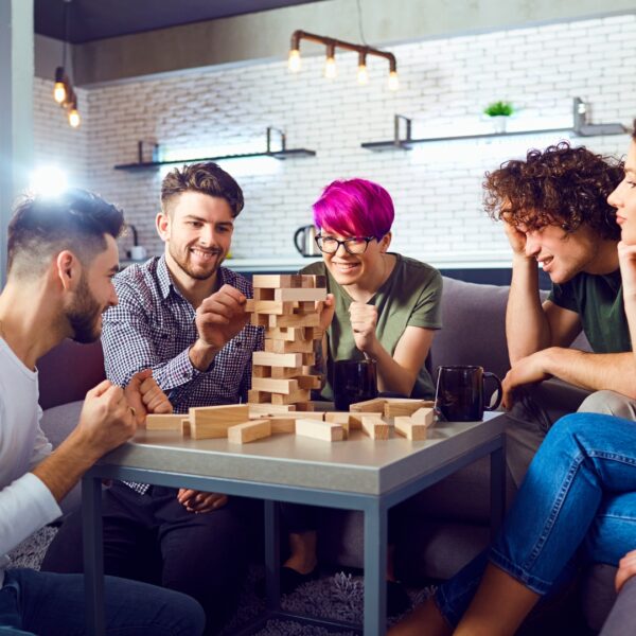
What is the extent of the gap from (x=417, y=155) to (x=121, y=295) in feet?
18.7

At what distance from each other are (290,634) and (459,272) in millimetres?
3870

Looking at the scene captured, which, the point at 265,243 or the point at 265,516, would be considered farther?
the point at 265,243

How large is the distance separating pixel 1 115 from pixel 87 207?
6.34ft

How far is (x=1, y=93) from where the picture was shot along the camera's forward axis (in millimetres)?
3266

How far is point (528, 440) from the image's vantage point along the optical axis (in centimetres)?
202

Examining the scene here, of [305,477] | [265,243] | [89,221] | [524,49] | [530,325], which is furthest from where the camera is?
[265,243]

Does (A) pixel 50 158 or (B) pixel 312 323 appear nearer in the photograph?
(B) pixel 312 323

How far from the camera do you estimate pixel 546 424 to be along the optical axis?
210cm

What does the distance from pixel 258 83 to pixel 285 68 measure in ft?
1.09

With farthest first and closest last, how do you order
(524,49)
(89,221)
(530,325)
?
1. (524,49)
2. (530,325)
3. (89,221)

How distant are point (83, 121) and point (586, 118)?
5449 mm

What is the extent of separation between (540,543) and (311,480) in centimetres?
54

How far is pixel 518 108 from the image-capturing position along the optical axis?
23.2ft

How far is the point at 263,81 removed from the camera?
827cm

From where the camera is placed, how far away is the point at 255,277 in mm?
1686

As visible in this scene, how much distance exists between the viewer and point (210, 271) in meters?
2.23

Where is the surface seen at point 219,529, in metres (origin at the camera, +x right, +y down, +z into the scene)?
(-0.23, 0.50, 2.00)

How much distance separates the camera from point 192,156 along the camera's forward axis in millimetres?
8750

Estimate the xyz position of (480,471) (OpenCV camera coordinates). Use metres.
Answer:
(0.44, 0.41, 2.25)

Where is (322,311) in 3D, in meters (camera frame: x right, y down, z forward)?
(0.01, -0.02, 1.86)

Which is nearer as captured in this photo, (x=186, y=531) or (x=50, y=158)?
(x=186, y=531)

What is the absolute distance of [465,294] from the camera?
2914 millimetres
